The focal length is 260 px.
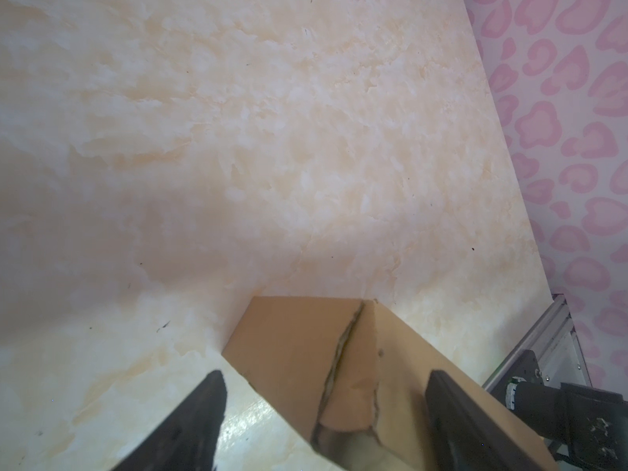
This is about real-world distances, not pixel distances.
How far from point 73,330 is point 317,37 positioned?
36.4 cm

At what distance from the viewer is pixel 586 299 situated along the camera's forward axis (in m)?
0.545

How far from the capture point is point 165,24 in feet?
0.789

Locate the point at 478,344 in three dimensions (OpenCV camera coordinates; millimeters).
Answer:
(250, 155, 387)

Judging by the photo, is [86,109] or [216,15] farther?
[216,15]

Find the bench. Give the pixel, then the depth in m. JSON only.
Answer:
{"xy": [243, 163], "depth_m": 0.254}

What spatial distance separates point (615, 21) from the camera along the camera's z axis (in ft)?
1.427

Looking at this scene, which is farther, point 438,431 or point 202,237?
point 202,237

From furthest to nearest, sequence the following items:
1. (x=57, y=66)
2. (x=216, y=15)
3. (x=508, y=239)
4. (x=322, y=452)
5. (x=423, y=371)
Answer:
(x=508, y=239) > (x=216, y=15) > (x=57, y=66) > (x=423, y=371) > (x=322, y=452)

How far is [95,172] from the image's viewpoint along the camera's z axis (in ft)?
0.650

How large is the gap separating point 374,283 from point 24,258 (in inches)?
11.41

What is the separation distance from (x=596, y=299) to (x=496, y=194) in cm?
32.0

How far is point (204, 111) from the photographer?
0.801 feet

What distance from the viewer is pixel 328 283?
278mm

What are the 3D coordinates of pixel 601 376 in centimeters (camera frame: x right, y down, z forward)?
(63.5, 29.0, 55.1)

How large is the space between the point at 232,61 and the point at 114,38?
0.093m

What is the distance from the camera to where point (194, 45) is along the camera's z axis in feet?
0.821

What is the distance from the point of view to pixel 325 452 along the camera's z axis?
78 millimetres
